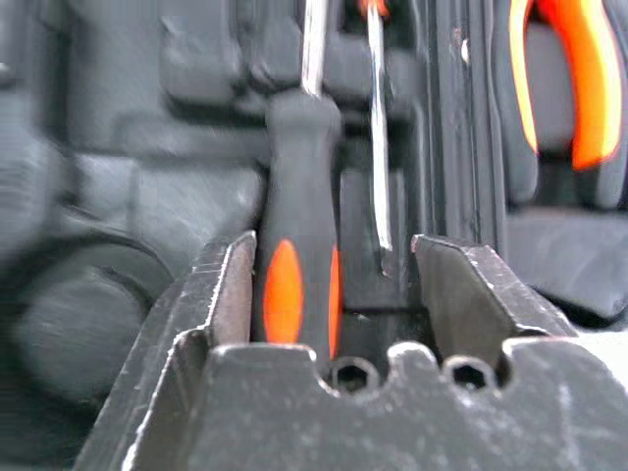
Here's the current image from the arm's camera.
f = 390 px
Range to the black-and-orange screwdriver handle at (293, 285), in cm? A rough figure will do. ~10 cm.
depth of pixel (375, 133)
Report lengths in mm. ~124 mm.
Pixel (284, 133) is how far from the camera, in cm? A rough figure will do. ~11 cm.
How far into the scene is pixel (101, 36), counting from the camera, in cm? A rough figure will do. ~12 cm.
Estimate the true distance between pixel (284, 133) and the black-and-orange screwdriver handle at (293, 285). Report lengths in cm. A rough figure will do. ~4 cm.
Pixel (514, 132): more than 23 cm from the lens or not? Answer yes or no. No.
